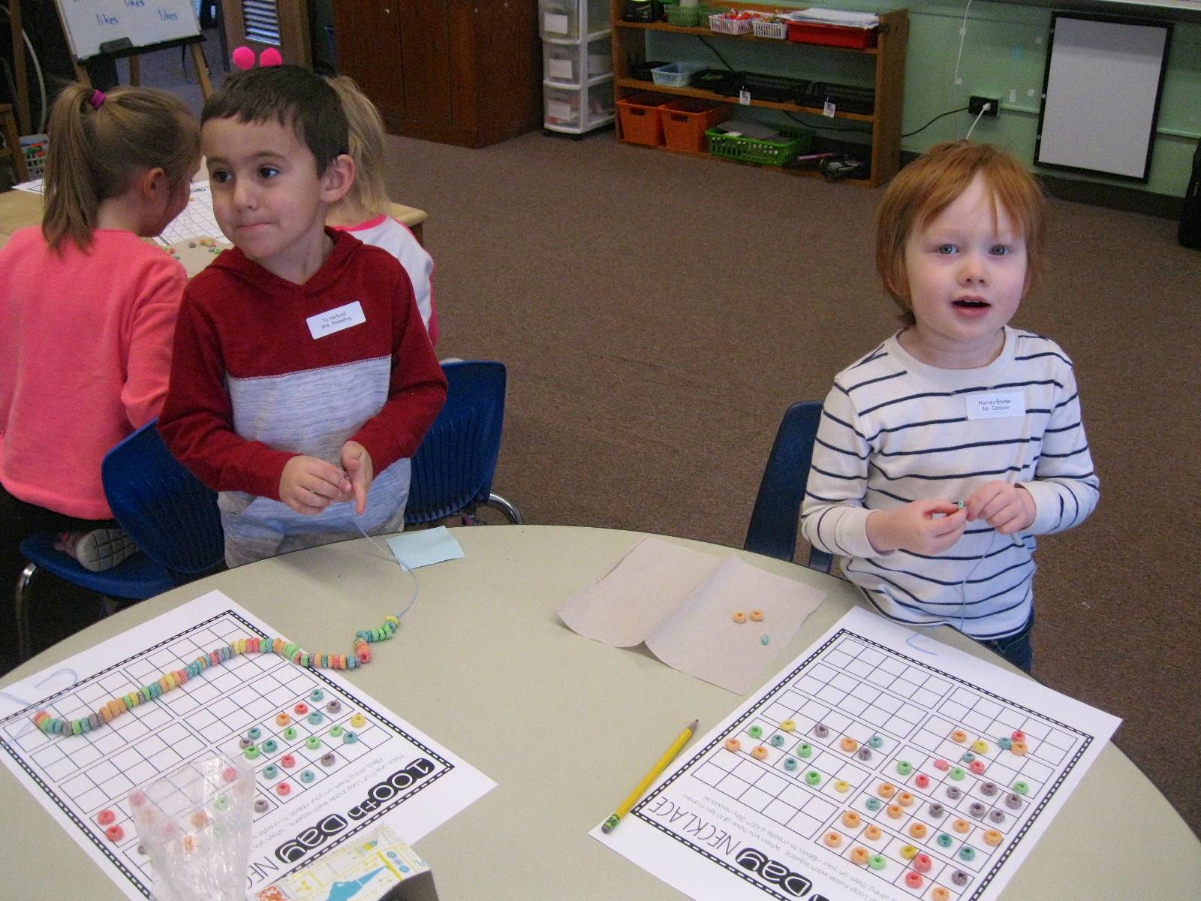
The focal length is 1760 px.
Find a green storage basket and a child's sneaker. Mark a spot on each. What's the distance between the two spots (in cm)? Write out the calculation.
Green storage basket: at (760, 147), depth ~ 493.1 cm
Child's sneaker: at (97, 548), depth ~ 256.9 cm
Difference across the image ~ 154.7 cm
Depth difference = 493.1 - 256.9 = 236.2 cm
Distance = sqrt(difference across the image**2 + depth difference**2) = sqrt(154.7**2 + 236.2**2) = 282.4 cm
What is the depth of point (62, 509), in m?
2.548
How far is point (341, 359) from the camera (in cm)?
233.3
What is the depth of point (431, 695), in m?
2.090
